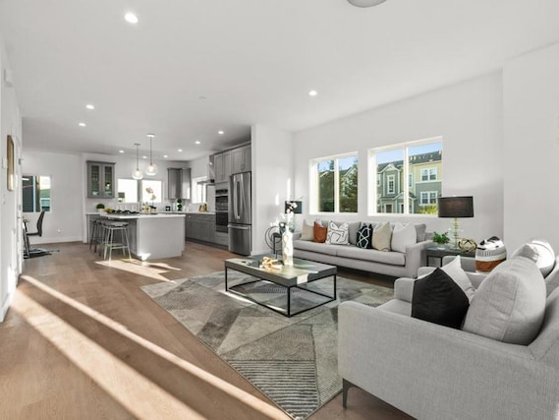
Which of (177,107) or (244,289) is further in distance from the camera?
(177,107)

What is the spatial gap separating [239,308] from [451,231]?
10.8 feet

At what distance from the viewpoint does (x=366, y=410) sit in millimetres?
1633

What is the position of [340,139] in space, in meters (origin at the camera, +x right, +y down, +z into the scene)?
(1.22, -1.42, 5.96)

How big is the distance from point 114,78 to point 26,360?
3.38 meters

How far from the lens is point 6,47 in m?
3.14

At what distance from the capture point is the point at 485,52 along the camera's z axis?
3.42 metres

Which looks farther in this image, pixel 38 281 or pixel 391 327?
pixel 38 281

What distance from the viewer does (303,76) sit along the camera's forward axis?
3962mm

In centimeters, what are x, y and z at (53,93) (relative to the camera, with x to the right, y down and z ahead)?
(-344, -176, 446)

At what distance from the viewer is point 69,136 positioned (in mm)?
6974

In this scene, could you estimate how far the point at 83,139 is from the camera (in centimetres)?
727

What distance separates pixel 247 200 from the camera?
6551 millimetres

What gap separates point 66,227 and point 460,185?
402 inches

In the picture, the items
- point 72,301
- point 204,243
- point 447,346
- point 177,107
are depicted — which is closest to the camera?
point 447,346

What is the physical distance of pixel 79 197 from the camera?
29.8 ft

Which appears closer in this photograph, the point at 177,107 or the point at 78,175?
the point at 177,107

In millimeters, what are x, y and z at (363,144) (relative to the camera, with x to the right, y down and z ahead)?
(1575, -1225, 5535)

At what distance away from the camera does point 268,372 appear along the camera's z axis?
2001 mm

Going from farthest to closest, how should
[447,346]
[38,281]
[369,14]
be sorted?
[38,281]
[369,14]
[447,346]

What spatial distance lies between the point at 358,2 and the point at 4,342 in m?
4.06

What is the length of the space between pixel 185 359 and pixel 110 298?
6.31 ft

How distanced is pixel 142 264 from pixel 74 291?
1.74 metres
